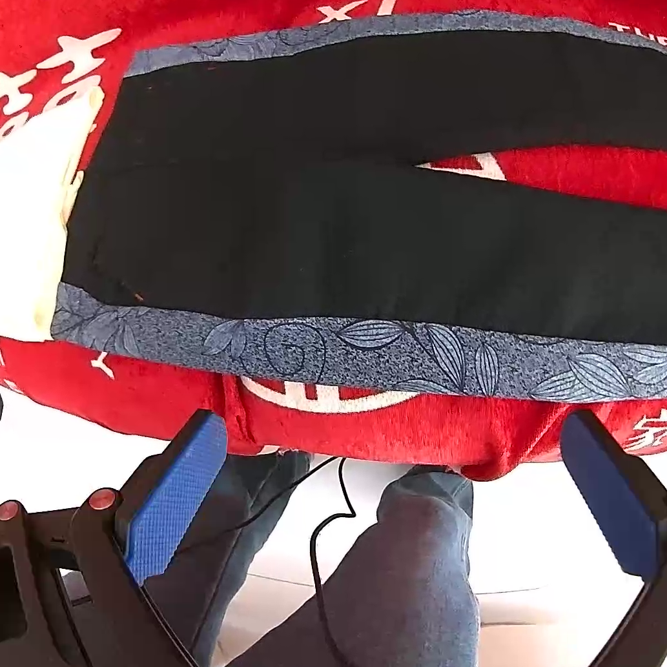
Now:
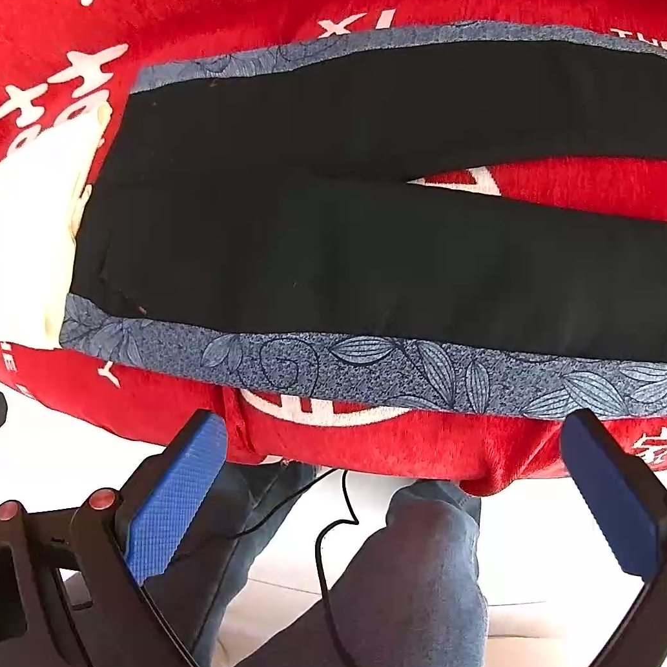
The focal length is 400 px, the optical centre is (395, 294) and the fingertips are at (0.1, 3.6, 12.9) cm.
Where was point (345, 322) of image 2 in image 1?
[352, 305]
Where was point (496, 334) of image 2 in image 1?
[503, 317]
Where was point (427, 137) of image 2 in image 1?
[432, 122]
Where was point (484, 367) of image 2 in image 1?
[493, 350]
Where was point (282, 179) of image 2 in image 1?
[285, 162]
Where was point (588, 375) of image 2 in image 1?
[594, 357]
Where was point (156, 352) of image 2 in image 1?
[154, 340]
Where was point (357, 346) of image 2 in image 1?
[366, 330]
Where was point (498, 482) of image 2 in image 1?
[504, 466]
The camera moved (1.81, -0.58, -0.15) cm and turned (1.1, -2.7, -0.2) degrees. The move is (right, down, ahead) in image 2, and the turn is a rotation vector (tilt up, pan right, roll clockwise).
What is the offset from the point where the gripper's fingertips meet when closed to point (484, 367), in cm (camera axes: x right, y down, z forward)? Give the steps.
Match in image 1: (493, 350)
Lens distortion: small
Without the rotation = (493, 350) rotated by (-1.1, 2.7, 0.2) degrees = (513, 359)
Disparity in x = 513 - 484 = 29 px
Pixels from centre = 513 - 395 = 118 px
Depth = (focal length * move right - pixels from centre * move ahead) / disparity = (400 * 1.81 - 118 * (-0.15)) / 29 = (724 - (-17.7)) / 29 = 741.7 / 29 = 25.6 cm
Right of the camera: about 5.9 cm
Down from the camera: about 4.8 cm
Offset = (right, down, depth) - fingertips = (5.9, 4.8, 25.6) - (0.1, 3.6, 12.9) = (5.8, 1.2, 12.7) cm
Would closing now pinch that exact spot? no
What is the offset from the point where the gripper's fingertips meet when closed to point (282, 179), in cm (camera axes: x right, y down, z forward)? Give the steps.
Match in image 1: (285, 162)
Lens distortion: small
Without the rotation = (285, 162) rotated by (-1.1, 2.7, 0.2) degrees = (306, 172)
Disparity in x = 306 - 282 = 24 px
Pixels from centre = 306 - 395 = -89 px
Depth = (focal length * move right - pixels from centre * move ahead) / disparity = (400 * 1.81 - (-89) * (-0.15)) / 24 = (724 - 13.35) / 24 = 710.65 / 24 = 29.6 cm
Right of the camera: about -8.9 cm
Down from the camera: about -9.1 cm
Offset = (right, down, depth) - fingertips = (-8.9, -9.1, 29.6) - (0.1, 3.6, 12.9) = (-9.0, -12.7, 16.7) cm
Would closing now pinch that exact spot? no
